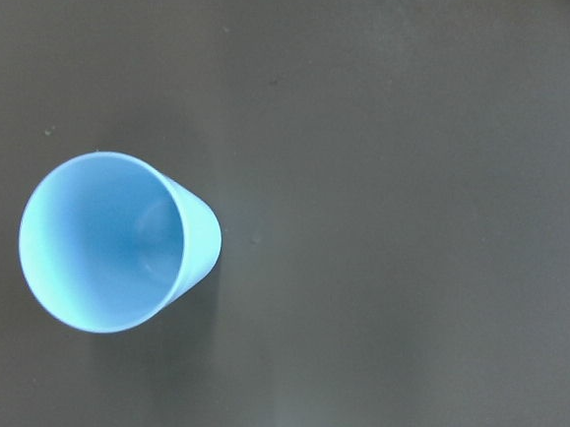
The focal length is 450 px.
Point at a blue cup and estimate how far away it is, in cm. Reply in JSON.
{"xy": [117, 240], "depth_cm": 26.1}
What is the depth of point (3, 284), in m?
0.289
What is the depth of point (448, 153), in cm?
25.1
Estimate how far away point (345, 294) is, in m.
0.259
